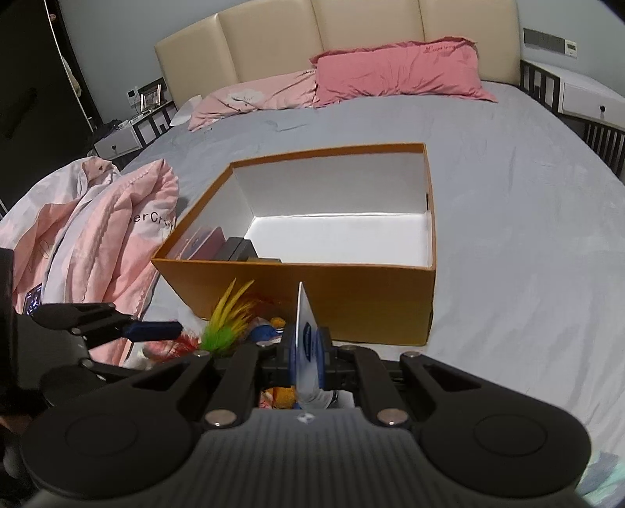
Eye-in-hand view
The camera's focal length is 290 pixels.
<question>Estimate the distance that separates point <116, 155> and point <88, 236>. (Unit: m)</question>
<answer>roughly 1.445 m</answer>
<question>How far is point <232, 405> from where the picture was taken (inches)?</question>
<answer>I'd estimate 2.3 in.</answer>
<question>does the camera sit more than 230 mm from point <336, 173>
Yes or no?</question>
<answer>Yes</answer>
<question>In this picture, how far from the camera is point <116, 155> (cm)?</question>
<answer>Somewhere near 142.0 cm.</answer>
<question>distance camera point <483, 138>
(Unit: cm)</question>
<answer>Depth: 56.6 cm.</answer>
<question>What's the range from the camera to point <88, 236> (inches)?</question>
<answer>That's 15.0 in.</answer>
